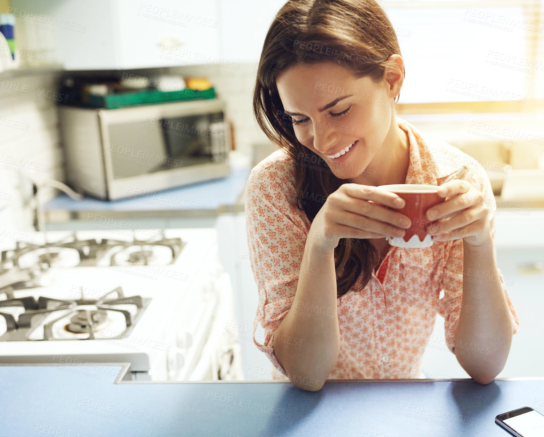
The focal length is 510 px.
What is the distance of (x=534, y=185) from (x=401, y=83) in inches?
66.5

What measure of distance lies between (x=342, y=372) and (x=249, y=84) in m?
2.06

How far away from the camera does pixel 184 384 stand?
0.92m

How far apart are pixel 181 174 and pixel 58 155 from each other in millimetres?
611

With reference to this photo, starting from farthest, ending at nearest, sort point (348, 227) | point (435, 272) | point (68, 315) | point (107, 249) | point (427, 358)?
point (427, 358), point (107, 249), point (68, 315), point (435, 272), point (348, 227)

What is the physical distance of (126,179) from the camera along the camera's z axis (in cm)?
230

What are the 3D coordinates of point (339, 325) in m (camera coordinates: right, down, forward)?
(0.15, 0.23, 1.12)

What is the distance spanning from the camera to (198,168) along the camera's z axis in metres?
2.49

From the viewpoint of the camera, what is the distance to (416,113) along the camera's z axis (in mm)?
2850

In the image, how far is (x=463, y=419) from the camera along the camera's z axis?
31.4 inches

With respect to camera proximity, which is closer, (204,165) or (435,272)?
(435,272)

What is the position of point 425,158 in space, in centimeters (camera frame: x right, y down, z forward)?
(34, -13, 113)

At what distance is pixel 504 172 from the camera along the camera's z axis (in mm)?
2416

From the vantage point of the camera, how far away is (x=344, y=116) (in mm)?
916

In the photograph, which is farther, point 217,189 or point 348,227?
point 217,189

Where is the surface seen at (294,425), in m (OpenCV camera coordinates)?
(0.04, 0.32, 0.80)

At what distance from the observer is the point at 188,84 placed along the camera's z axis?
259cm

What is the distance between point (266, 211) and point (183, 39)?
151cm

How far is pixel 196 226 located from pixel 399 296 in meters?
1.25

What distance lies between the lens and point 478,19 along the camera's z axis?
2535 millimetres

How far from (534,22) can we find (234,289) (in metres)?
2.05

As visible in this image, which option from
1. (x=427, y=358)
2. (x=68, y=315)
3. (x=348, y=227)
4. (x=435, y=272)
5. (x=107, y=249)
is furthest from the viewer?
(x=427, y=358)

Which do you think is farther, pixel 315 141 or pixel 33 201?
pixel 33 201
